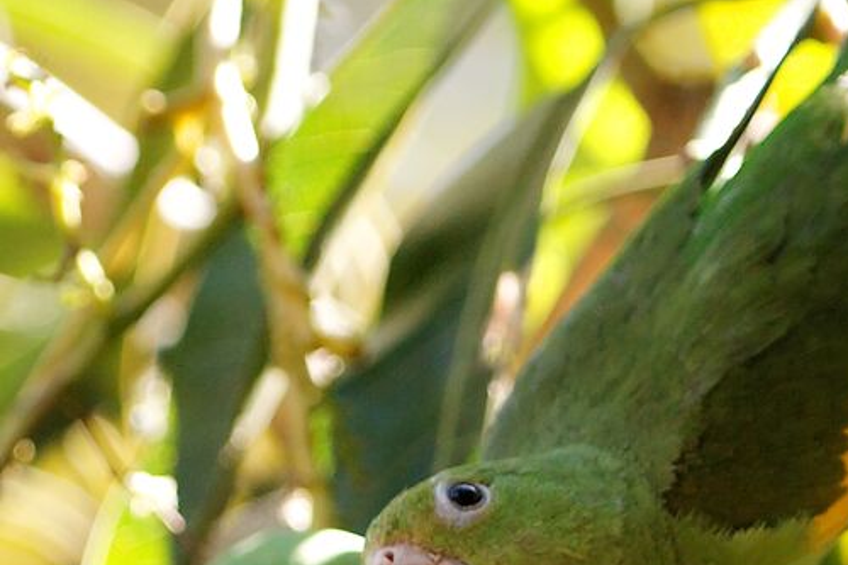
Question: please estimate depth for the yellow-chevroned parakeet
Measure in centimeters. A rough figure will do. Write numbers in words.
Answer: Forty-seven centimetres.

